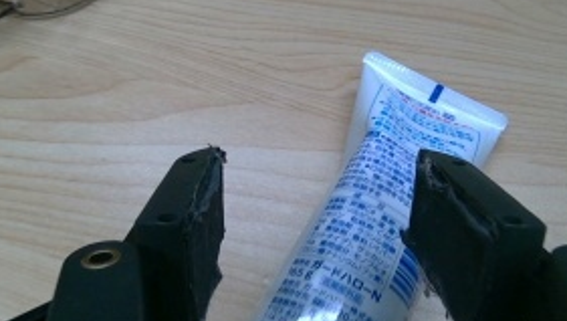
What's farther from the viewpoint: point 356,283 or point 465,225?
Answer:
point 356,283
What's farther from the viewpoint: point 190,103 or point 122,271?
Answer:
point 190,103
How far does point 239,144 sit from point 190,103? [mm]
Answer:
31 mm
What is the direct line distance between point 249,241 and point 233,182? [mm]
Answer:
25 mm
